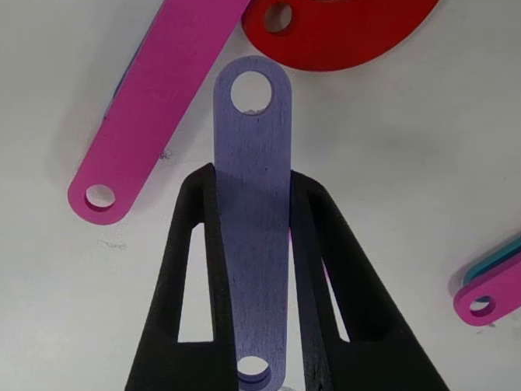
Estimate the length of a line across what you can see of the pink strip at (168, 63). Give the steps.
True size ≈ 1.9 cm
Edges: (140, 47), (202, 82)
Size in the image = √((202 - 140)² + (82 - 47)²) = 71 px
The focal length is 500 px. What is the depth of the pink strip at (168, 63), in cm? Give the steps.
Depth = focal length · true size / size in the image = 500 · 1.9 / 71 = 13.4 cm
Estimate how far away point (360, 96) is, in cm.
15.9
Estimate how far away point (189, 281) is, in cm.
18.6
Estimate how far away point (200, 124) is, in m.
0.161
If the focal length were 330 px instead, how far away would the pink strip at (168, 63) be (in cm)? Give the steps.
Depth = focal length · true size / size in the image = 330 · 1.9 / 71 = 8.8 cm
